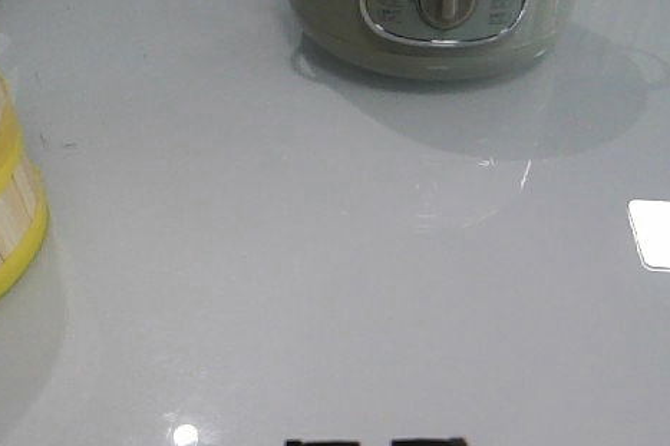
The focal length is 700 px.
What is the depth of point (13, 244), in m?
0.412
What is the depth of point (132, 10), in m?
0.664
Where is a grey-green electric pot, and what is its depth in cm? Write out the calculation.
Position in the image: (416, 26)
Opposite edges: (304, 27), (560, 27)
Apparent span = 560 - 304 = 256 px
Real span ≈ 20.4 cm
Distance = focal length * real span / apparent span = 700 * 20.4 / 256 = 55.8 cm
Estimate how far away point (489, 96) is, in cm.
57.8
